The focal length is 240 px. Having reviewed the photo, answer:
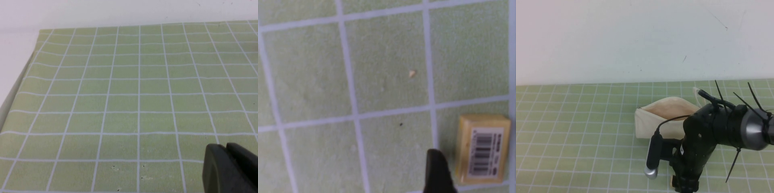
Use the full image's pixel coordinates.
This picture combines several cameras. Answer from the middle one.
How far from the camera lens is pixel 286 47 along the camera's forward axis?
127mm

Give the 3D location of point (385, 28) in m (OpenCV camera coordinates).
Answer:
(0.001, -0.037, 0.125)

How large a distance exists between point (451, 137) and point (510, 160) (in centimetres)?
3.8

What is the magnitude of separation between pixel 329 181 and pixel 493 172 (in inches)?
3.73

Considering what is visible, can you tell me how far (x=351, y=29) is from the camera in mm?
125

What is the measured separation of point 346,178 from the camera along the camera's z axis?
147 mm

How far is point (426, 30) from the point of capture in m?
0.13

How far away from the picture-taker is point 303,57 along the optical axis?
0.13m

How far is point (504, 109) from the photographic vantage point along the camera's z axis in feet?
0.45

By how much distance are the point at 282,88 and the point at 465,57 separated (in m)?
0.10

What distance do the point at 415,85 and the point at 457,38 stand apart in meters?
0.03

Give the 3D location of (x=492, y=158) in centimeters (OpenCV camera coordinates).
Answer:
(6.0, 3.3, 13.4)

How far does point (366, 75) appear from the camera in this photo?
0.430 feet

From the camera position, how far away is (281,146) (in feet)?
0.46

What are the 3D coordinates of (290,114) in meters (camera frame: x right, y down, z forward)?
(-0.052, 0.008, 0.135)

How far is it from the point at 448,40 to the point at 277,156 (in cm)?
11.6

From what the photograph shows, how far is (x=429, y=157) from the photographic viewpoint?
11.0 centimetres

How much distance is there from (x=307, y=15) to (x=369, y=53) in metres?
0.04
